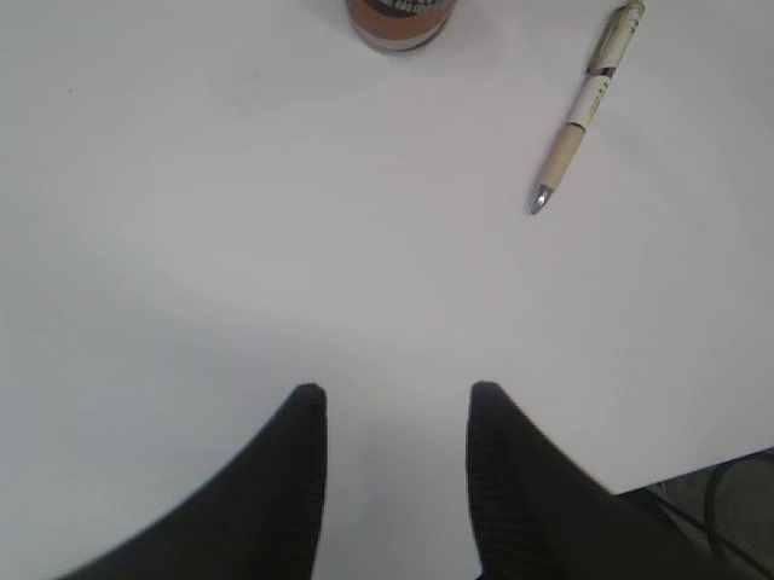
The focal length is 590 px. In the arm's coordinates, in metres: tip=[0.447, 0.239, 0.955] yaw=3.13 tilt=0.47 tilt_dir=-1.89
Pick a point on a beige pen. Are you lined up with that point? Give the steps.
Beige pen: pixel (585, 106)
Spot straight below the gripper: (335, 360)
Gap right in the image ≈ 0.137 m
Gap up in the image ≈ 0.142 m
Image right, in the arm's axes = (cos(yaw), sin(yaw)) = (cos(3.13), sin(3.13)) = (-1.000, 0.012)
Image up, in the arm's axes = (-sin(yaw), cos(yaw)) = (-0.012, -1.000)
Move = gap right × image right + gap up × image up = 0.137 × (-1.000, 0.012) + 0.142 × (-0.012, -1.000) = (-0.139, -0.140) m
New position = tip + move = (0.447, 0.239) + (-0.139, -0.140) = (0.308, 0.099) m
Distance to move = √((-0.139)² + (-0.140)²) = 0.197 m
Lined up (within 0.02 m)? 0.197 ≥ 0.02, so no
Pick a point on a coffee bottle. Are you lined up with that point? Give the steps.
Coffee bottle: pixel (402, 18)
Spot straight below the gripper: (335, 360)
Gap right in the image ≈ 0.026 m
Gap up in the image ≈ 0.164 m
Image right, in the arm's axes = (cos(yaw), sin(yaw)) = (cos(3.13), sin(3.13)) = (-1.000, 0.012)
Image up, in the arm's axes = (-sin(yaw), cos(yaw)) = (-0.012, -1.000)
Move = gap right × image right + gap up × image up = 0.026 × (-1.000, 0.012) + 0.164 × (-0.012, -1.000) = (-0.028, -0.164) m
New position = tip + move = (0.447, 0.239) + (-0.028, -0.164) = (0.419, 0.075) m
Distance to move = √((-0.028)² + (-0.164)²) = 0.166 m
Lined up (within 0.02 m)? 0.166 ≥ 0.02, so no
